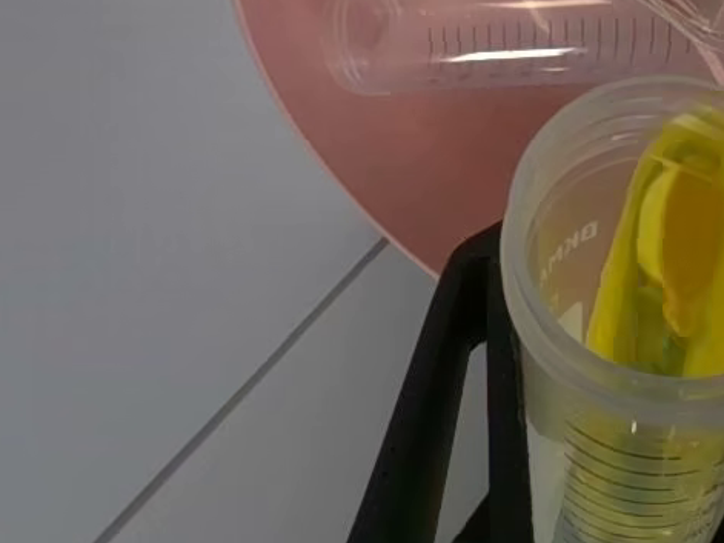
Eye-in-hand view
**For the log: distance between pixel (234, 433) and pixel (156, 479)?
A. 1.6 inches
B. 2.6 inches
C. 6.7 inches
D. 4.1 inches**
A

**Is it pixel (272, 509) or pixel (437, 114) that's closer to the camera?
A. pixel (272, 509)
B. pixel (437, 114)**
B

**In this picture, how far from the camera is pixel (152, 288)?
A. 27.3 inches
B. 14.6 inches**
B

